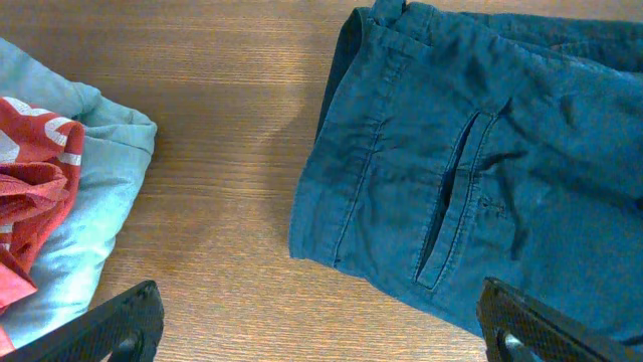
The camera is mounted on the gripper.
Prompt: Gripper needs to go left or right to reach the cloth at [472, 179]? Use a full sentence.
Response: Measured against the claw, the cloth at [472, 179] lies right.

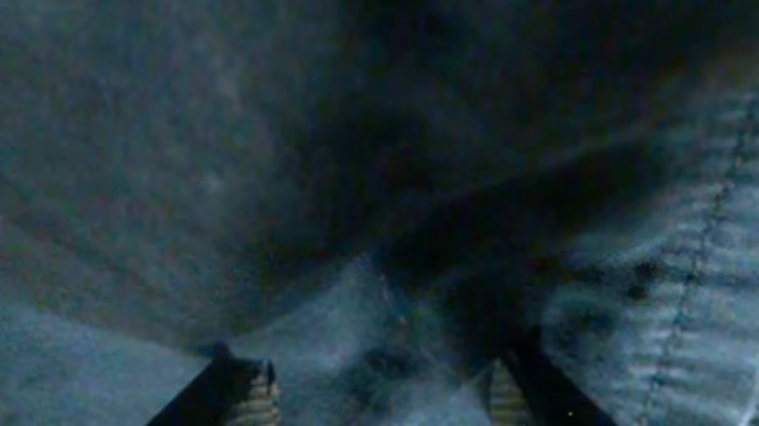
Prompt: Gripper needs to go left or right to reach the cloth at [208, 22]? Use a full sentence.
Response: Measured against the claw, the cloth at [208, 22] lies left.

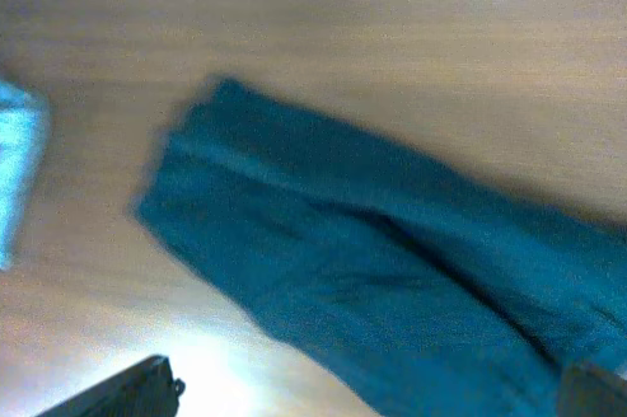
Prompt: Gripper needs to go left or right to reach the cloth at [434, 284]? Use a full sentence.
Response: Measured against the claw, the cloth at [434, 284] lies right.

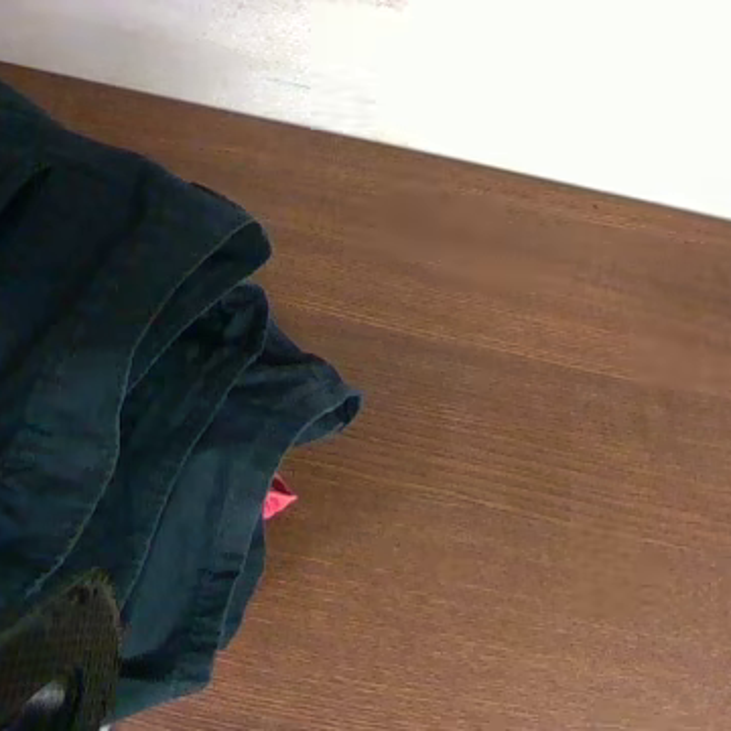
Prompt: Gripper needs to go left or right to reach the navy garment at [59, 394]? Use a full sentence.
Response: Measured against the claw, the navy garment at [59, 394] lies left.

